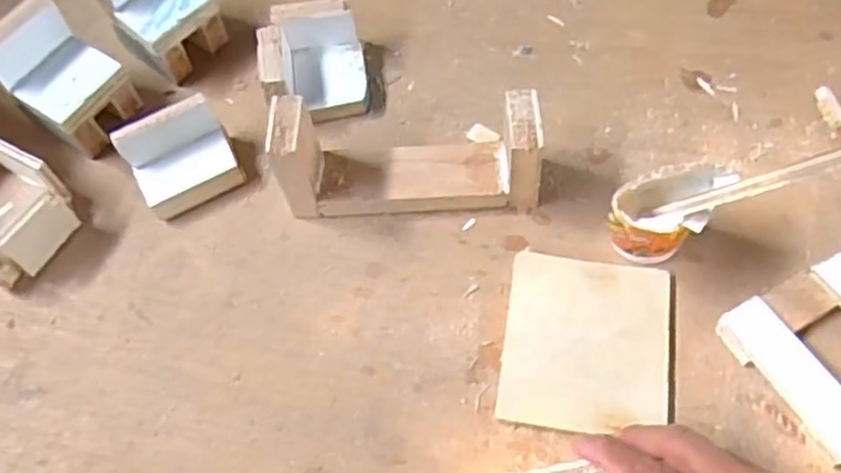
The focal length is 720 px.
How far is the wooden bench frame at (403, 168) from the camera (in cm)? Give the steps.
Edges: (265, 152), (543, 147)
True size ≈ 16.8 cm
Size in the image = √((543 − 265)² + (152 − 147)²) = 278 px
Distance = focal length × true size ÷ size in the image = 720 × 16.8 ÷ 278 = 43.5 cm
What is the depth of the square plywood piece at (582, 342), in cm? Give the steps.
Edges: (580, 259), (580, 432)
True size ≈ 9.8 cm
Size in the image = 432 − 259 = 173 px
Distance = focal length × true size ÷ size in the image = 720 × 9.8 ÷ 173 = 40.8 cm
